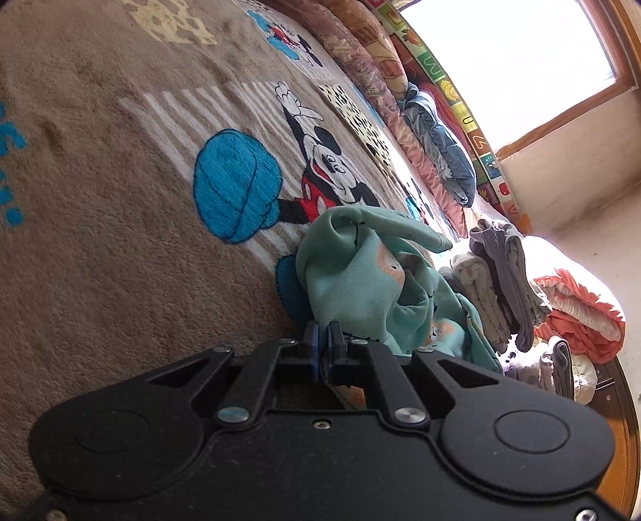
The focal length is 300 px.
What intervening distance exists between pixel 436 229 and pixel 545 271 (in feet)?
1.597

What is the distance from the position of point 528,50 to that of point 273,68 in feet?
5.633

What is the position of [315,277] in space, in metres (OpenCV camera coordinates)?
(-0.004, 0.011, 0.178)

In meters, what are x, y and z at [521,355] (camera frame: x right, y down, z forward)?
(0.467, 0.228, 0.560)

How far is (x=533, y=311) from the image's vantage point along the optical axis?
51.5cm

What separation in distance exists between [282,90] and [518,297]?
0.563m

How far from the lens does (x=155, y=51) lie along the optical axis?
0.192 m

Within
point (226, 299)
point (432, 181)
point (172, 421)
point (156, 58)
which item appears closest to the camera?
point (172, 421)

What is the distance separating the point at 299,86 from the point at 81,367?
0.519 m

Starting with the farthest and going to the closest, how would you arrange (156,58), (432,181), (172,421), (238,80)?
(432,181) > (238,80) > (156,58) > (172,421)

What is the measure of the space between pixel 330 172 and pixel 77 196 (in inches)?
11.80

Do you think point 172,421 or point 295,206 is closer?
point 172,421

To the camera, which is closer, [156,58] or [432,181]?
[156,58]

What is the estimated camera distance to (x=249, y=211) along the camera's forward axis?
0.207 meters

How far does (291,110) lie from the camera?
386 millimetres

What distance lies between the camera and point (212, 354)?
89 millimetres

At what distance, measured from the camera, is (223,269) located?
0.545 feet

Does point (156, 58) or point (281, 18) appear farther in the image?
point (281, 18)

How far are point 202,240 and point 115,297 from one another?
0.065m

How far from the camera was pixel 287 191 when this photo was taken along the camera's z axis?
0.262m

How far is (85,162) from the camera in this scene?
0.374 ft

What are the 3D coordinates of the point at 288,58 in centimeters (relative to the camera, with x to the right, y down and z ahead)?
(-7.0, -41.8, 52.3)

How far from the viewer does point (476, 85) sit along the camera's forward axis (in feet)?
4.387
